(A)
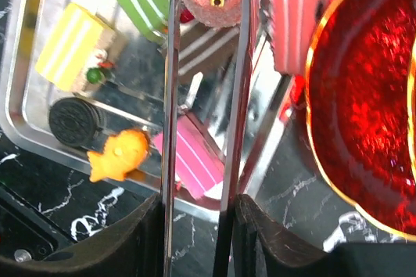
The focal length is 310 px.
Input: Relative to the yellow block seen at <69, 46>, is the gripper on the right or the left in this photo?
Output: right
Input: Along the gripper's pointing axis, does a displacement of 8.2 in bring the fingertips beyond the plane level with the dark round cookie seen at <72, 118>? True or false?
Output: true
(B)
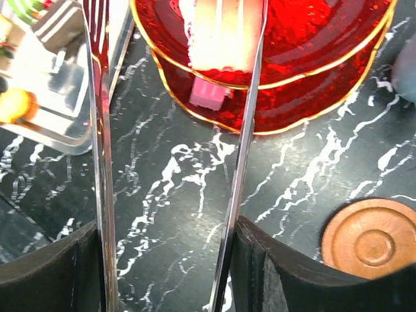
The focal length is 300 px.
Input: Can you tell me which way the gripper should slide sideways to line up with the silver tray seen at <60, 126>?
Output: left
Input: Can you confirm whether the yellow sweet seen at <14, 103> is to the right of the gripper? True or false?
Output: false
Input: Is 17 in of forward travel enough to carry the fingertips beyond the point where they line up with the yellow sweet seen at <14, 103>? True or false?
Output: true
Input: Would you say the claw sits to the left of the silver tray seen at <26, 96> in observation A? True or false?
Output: false
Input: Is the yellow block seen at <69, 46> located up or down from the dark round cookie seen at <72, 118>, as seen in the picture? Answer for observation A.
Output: up
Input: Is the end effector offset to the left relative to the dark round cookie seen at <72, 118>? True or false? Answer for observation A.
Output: false
